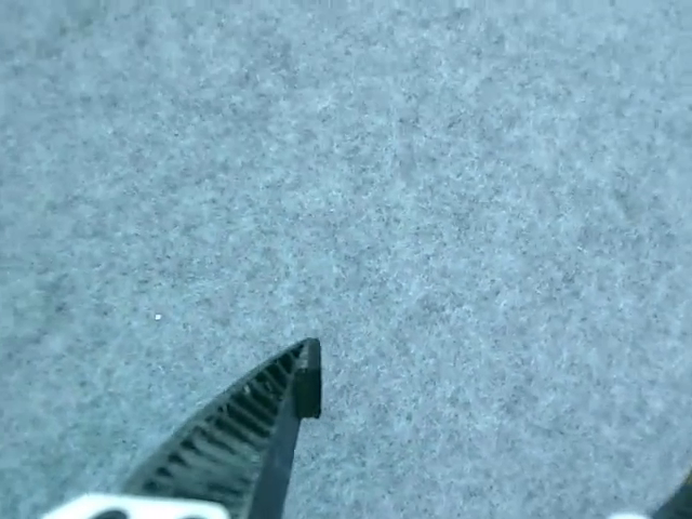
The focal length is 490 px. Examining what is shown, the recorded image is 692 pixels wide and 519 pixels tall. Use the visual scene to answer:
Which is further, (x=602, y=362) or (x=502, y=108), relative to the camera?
(x=502, y=108)

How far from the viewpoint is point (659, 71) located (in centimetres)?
23.9

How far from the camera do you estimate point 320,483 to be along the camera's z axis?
16.3 cm

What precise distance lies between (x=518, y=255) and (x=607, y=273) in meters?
0.038

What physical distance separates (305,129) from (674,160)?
168 millimetres

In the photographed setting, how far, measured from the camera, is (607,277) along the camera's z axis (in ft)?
0.662

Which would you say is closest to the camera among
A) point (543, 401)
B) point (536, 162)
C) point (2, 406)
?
point (2, 406)

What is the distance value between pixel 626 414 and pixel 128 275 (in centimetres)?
19.2

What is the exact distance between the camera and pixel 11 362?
0.161m

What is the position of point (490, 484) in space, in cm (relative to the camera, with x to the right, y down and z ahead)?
(4.6, 7.9, 17.1)

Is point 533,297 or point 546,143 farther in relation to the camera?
point 546,143

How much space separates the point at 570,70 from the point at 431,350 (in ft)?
0.494

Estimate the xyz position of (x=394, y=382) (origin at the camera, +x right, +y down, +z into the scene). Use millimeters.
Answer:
(13, 44, 177)

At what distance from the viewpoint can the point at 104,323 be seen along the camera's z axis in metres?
0.168

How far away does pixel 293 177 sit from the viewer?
19.5cm

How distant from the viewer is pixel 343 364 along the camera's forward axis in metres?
0.176

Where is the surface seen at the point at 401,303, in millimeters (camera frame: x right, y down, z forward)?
(16, 17, 185)

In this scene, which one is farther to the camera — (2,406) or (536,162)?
(536,162)

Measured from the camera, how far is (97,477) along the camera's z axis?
15.5 cm

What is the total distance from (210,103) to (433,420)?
5.95 inches

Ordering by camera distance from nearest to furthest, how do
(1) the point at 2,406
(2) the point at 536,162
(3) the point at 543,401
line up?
(1) the point at 2,406 → (3) the point at 543,401 → (2) the point at 536,162

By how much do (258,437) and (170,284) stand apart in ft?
0.329

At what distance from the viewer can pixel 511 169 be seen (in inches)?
8.26
